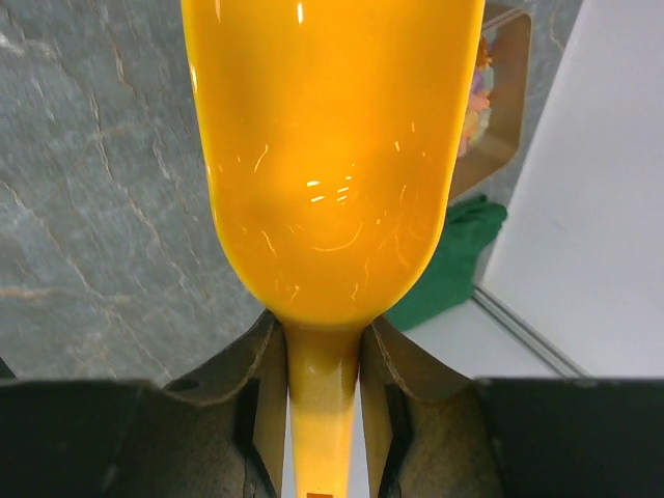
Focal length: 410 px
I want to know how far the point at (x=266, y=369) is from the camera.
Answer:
8.8 centimetres.
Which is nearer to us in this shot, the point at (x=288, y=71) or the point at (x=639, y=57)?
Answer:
Should be the point at (x=288, y=71).
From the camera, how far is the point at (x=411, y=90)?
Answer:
8.4 centimetres.
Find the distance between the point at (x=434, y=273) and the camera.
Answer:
Depth: 63.4 centimetres.
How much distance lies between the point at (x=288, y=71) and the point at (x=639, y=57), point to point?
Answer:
Close to 57.5 centimetres.
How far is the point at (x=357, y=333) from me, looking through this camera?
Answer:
I'd say 11.5 centimetres.
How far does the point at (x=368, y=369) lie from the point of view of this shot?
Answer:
10.2 centimetres, roughly.
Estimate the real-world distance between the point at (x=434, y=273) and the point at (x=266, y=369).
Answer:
I'd say 57.4 centimetres.
